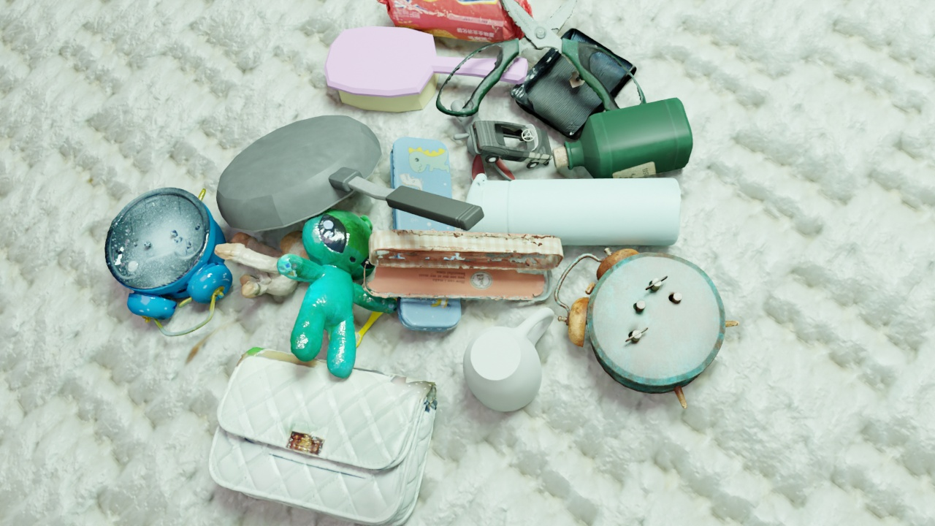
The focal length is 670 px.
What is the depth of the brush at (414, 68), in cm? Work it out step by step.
Edges: (324, 69), (528, 69)
Real size across the view ≈ 22.9 cm
Size in the image = 528 - 324 = 204 px
Distance = focal length · real size / size in the image = 670 · 22.9 / 204 = 75.2 cm
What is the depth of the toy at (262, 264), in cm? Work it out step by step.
Edges: (215, 253), (306, 253)
Real size across the view ≈ 9.3 cm
Size in the image = 306 - 215 = 91 px
Distance = focal length · real size / size in the image = 670 · 9.3 / 91 = 68.5 cm
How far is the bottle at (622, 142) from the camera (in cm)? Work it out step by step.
Edges: (553, 158), (691, 129)
Real size across the view ≈ 14.2 cm
Size in the image = √((691 - 553)² + (158 - 129)²) = 141 px
Distance = focal length · real size / size in the image = 670 · 14.2 / 141 = 67.5 cm
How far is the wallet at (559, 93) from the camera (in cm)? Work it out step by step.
Edges: (604, 45), (538, 118)
Real size across the view ≈ 10.7 cm
Size in the image = √((604 - 538)² + (118 - 45)²) = 98 px
Distance = focal length · real size / size in the image = 670 · 10.7 / 98 = 73.2 cm
